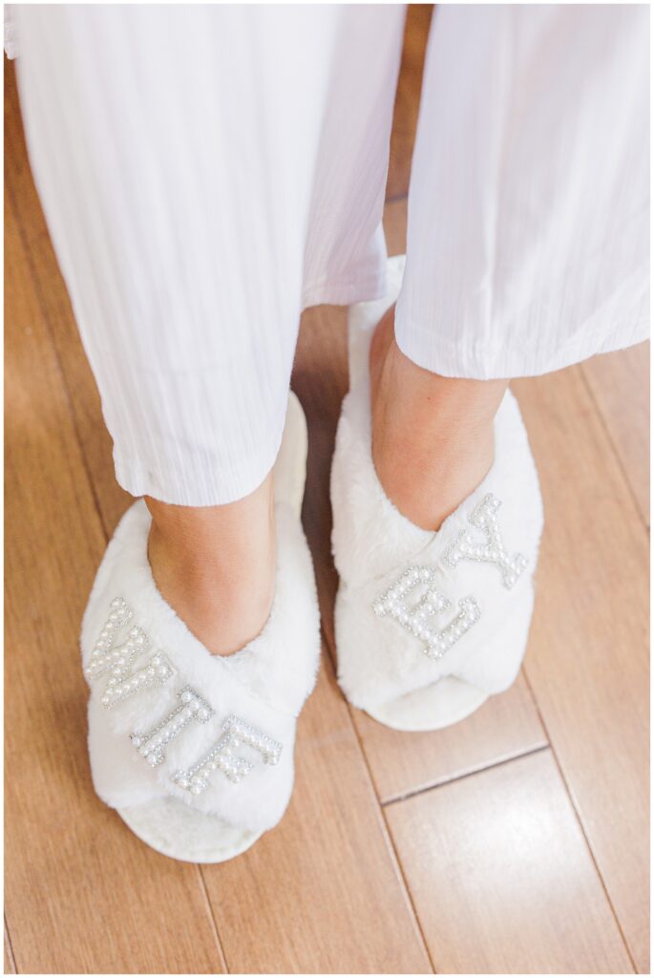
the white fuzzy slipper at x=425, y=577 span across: 10 cm
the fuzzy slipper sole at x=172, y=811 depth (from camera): 64 cm
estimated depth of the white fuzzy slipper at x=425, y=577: 61 cm
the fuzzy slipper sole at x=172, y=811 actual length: 24 cm
